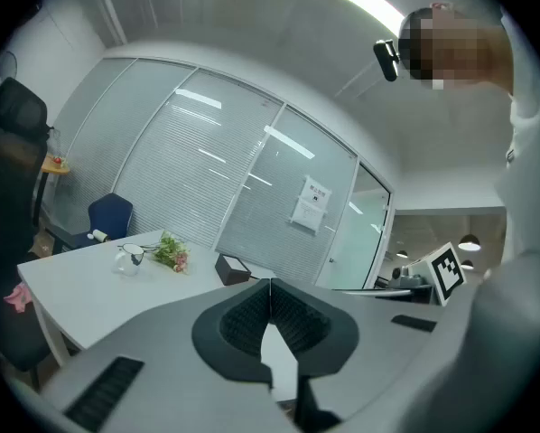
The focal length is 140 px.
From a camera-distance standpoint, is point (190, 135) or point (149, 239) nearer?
point (149, 239)

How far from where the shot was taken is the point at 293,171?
1279mm

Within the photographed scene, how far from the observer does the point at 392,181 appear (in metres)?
1.855

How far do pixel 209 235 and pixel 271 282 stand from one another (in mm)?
1084

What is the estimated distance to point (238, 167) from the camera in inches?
44.32

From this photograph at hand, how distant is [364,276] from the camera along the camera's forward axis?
172.6 cm

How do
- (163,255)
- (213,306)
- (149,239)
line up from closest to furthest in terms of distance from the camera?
(213,306) → (163,255) → (149,239)

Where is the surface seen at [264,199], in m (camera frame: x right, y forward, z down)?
(-0.052, 1.199, -0.153)

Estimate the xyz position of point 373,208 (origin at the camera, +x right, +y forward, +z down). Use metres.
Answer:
(1.555, 1.763, -0.117)

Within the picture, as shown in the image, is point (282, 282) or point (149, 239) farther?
point (149, 239)

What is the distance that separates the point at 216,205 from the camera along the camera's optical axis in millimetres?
1076

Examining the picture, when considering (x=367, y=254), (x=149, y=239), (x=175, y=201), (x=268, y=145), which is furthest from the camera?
(x=367, y=254)

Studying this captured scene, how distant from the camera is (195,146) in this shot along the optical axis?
39.87 inches

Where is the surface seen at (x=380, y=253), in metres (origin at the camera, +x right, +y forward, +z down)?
(1.732, 1.761, 0.588)

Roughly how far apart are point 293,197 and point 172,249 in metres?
1.057

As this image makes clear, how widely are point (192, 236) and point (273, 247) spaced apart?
0.699 meters

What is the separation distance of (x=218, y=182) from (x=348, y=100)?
7.523 ft

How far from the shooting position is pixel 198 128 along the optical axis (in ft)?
3.318

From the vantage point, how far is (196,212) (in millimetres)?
1029

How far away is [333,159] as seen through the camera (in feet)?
4.690

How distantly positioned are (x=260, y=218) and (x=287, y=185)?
0.402 metres

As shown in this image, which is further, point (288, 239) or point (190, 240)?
point (288, 239)

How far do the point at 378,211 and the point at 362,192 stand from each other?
0.502 m
